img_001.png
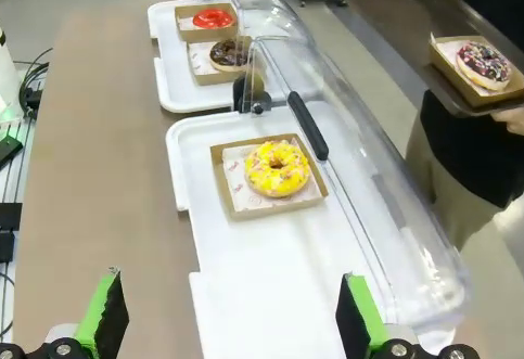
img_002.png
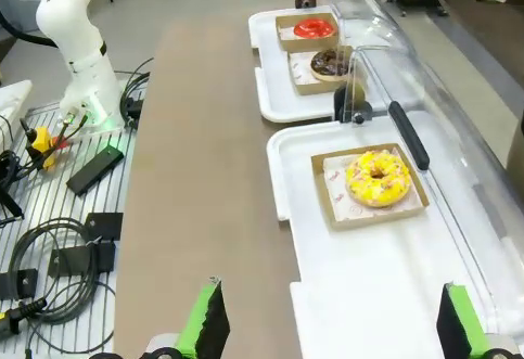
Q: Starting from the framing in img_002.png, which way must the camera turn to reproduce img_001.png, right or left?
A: right
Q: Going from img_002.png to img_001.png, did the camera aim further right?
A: yes
